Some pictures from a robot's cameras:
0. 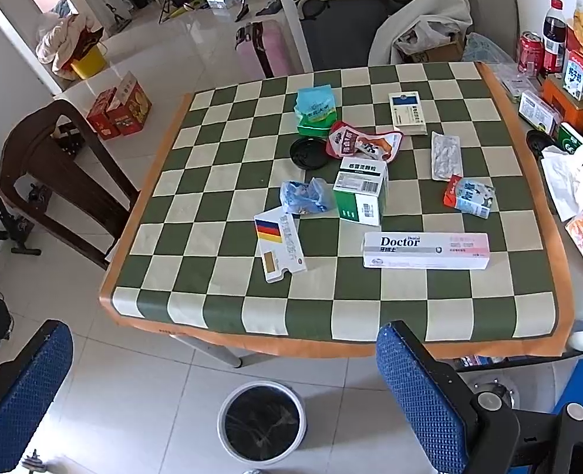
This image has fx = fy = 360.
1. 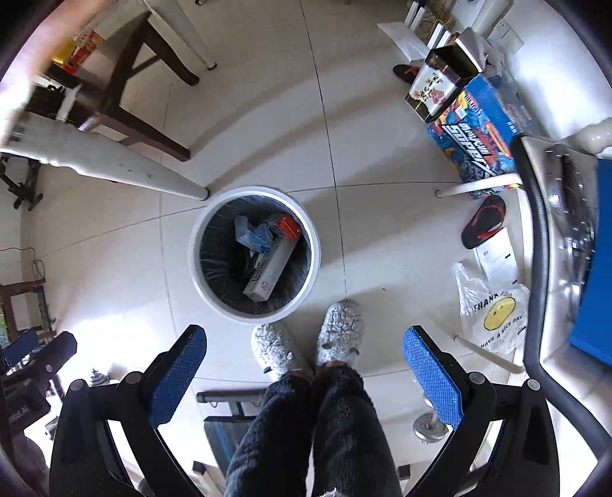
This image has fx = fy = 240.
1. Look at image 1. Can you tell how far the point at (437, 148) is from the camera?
0.618 meters
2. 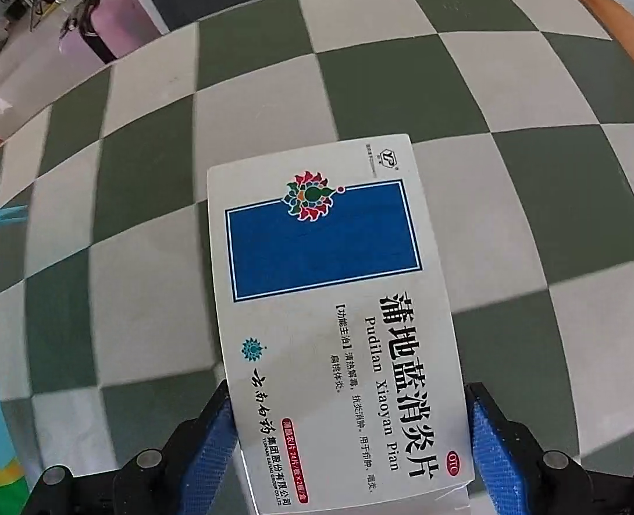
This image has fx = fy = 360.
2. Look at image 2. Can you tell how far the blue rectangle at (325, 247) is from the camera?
0.111 meters
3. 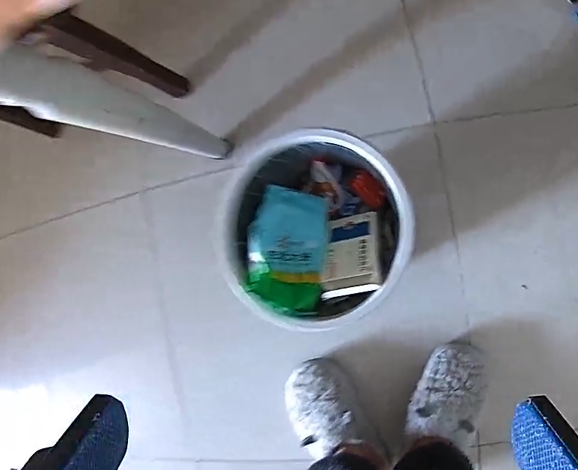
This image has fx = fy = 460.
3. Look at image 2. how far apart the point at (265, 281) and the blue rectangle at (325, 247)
0.021 meters
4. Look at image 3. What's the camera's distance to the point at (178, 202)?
0.927 meters
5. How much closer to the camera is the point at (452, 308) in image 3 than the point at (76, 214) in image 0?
1.260 meters
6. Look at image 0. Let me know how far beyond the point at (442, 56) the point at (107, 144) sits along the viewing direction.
1.174 meters
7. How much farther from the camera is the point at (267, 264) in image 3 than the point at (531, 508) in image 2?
0.522 meters
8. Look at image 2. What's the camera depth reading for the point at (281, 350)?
0.104 meters
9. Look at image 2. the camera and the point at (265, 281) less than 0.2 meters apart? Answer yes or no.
yes
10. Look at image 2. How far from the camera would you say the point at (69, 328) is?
0.172 meters
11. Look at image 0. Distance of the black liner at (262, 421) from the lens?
1.044 meters
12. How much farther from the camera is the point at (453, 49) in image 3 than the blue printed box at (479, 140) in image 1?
0.348 meters
